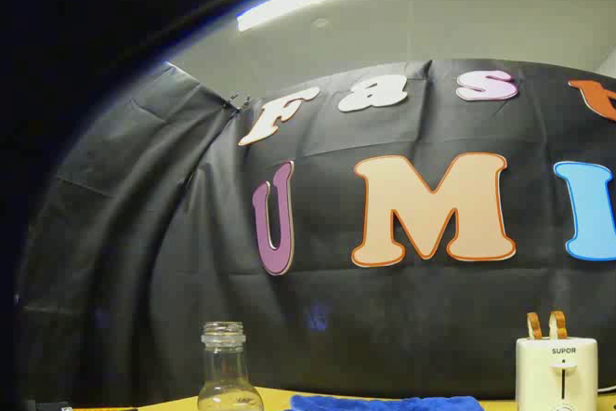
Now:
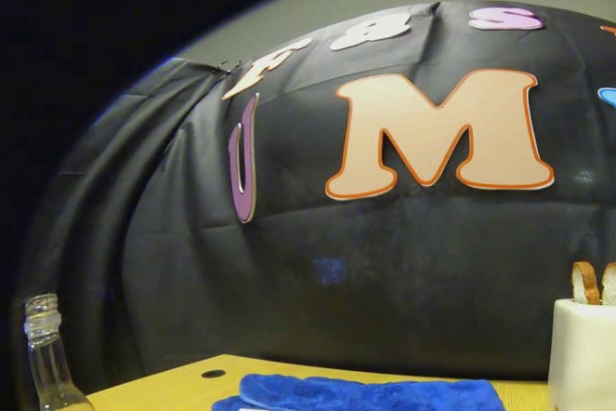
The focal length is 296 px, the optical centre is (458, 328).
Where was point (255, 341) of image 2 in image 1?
[279, 375]
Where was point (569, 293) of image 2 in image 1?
[525, 334]
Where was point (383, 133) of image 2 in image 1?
[393, 213]
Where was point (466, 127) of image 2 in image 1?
[454, 210]
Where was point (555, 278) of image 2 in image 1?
[517, 324]
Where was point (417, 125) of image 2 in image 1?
[418, 208]
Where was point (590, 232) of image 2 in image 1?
[540, 288]
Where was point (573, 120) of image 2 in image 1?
[532, 196]
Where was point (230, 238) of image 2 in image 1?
[258, 286]
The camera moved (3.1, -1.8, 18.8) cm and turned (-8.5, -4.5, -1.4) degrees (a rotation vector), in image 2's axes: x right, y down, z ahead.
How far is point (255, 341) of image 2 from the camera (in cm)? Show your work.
Match in image 1: (279, 375)
Lens distortion: too large to triangulate
Depth: about 53.9 cm
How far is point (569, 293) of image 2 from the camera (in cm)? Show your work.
Match in image 1: (525, 334)
Lens distortion: too large to triangulate
Depth: about 43.9 cm
